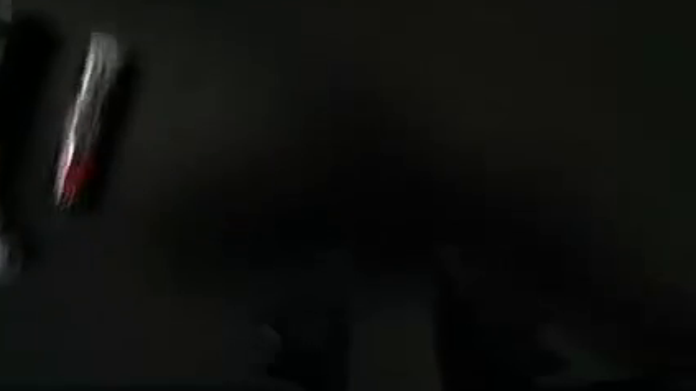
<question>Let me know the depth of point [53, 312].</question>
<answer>147 mm</answer>
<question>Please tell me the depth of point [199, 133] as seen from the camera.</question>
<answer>140 mm</answer>
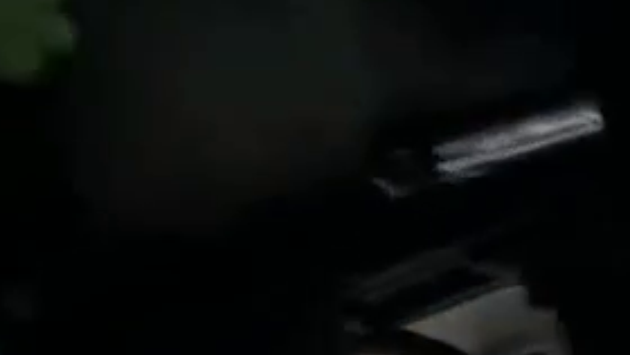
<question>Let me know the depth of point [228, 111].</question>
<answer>119 mm</answer>
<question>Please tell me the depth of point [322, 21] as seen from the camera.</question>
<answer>103 mm</answer>
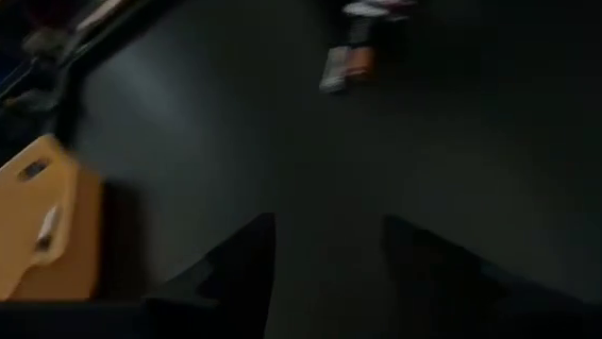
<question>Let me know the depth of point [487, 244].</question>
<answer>152 mm</answer>
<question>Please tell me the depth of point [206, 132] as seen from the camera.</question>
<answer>285 mm</answer>
